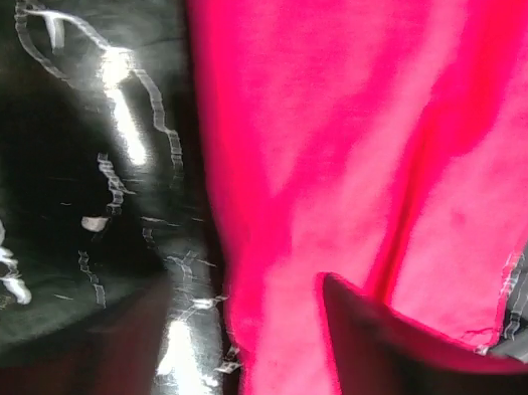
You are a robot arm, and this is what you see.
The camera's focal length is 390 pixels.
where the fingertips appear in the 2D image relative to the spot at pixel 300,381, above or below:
Above
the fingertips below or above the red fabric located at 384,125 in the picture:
Below
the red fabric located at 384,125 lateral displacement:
Right 5.7 cm
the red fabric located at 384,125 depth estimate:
16.0 cm
